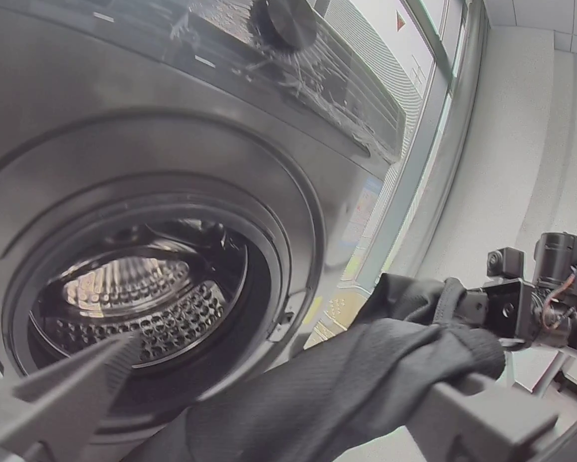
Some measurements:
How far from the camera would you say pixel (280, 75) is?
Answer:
Pixel (280, 75) sits about 19.8 cm away.
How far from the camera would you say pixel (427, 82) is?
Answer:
Pixel (427, 82) sits about 176.0 cm away.
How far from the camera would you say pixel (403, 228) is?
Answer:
Pixel (403, 228) sits about 205.2 cm away.
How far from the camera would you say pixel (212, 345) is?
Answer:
Pixel (212, 345) sits about 39.6 cm away.
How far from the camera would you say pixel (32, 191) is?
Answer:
Pixel (32, 191) sits about 12.1 cm away.
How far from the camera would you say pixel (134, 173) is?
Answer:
Pixel (134, 173) sits about 16.9 cm away.
